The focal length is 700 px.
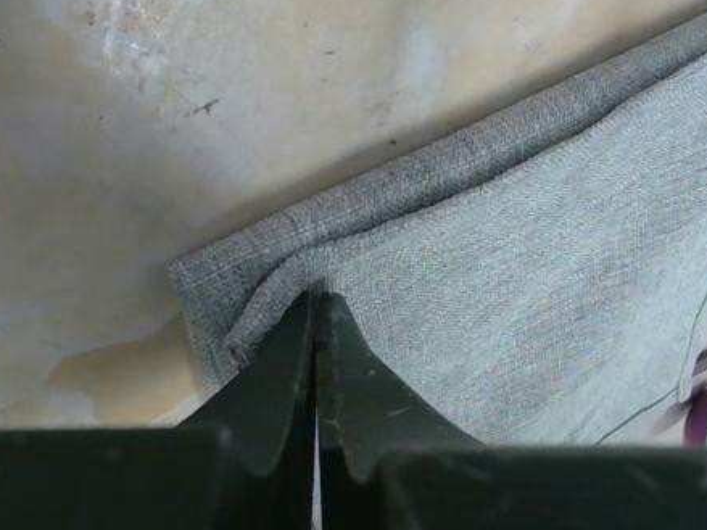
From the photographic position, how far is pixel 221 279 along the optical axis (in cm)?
12.9

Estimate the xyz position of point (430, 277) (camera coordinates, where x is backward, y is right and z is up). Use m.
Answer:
(-0.168, 0.018, -0.003)

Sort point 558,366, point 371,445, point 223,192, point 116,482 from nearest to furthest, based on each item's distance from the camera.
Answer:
point 116,482, point 371,445, point 223,192, point 558,366

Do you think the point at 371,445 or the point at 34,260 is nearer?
the point at 371,445

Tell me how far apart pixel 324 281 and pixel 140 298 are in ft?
0.124

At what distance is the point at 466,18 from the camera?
132 mm

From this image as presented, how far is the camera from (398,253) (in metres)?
0.154

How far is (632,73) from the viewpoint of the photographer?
17.3 centimetres

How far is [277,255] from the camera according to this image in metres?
0.133

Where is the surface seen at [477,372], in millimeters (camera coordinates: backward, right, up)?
(-216, 37, -32)

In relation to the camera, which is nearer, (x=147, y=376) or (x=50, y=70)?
(x=50, y=70)

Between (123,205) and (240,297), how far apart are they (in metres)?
0.033

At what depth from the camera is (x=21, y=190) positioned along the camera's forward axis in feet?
0.319

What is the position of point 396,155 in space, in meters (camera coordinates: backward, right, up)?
(-0.143, 0.009, 0.023)

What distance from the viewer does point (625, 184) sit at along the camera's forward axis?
199mm

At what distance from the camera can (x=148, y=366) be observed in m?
0.136

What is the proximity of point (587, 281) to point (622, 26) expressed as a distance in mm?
84

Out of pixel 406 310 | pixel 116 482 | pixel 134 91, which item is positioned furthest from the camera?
pixel 406 310

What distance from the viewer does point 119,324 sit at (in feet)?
0.407

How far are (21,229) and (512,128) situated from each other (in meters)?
0.104

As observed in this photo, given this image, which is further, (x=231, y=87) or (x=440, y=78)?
(x=440, y=78)

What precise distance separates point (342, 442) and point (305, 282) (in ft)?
0.220
